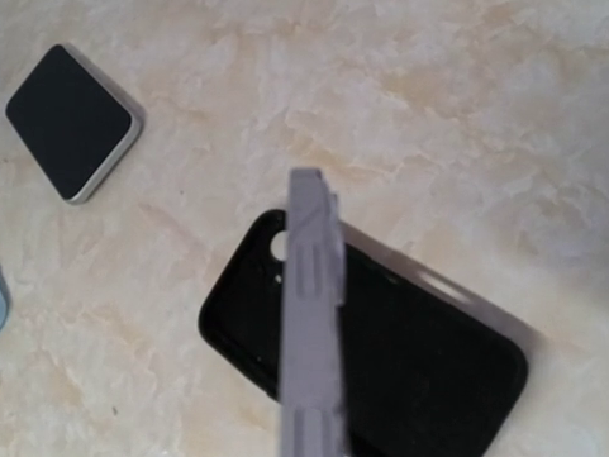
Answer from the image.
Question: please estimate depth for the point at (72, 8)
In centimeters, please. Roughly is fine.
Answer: 49 cm.

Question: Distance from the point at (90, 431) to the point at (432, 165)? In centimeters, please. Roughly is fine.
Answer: 23 cm.

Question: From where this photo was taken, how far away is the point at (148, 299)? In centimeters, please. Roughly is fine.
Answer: 35 cm.

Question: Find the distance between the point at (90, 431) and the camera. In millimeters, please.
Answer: 341 mm.

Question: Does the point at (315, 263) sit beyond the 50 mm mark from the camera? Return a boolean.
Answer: True

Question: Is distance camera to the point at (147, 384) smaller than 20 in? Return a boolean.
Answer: True

